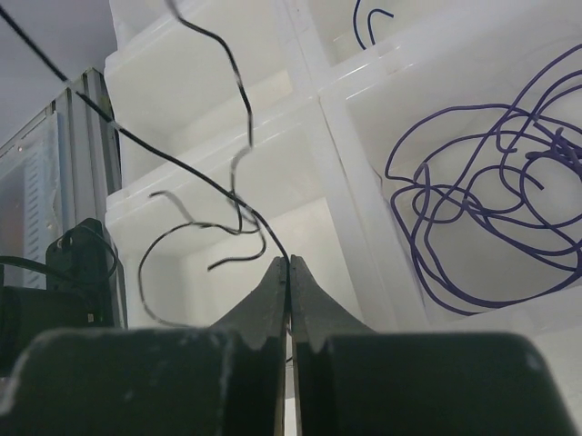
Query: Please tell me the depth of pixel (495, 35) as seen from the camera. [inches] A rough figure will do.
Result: About 6 in.
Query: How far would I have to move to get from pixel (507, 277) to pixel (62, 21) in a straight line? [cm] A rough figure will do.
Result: Straight line: 48 cm.
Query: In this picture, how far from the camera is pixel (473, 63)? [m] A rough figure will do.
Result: Pixel (473, 63) sits about 0.15 m away.
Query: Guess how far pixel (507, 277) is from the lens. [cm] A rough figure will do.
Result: 17 cm.
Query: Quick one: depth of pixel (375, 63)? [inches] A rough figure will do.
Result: Maybe 6 in.
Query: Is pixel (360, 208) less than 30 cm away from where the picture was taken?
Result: yes
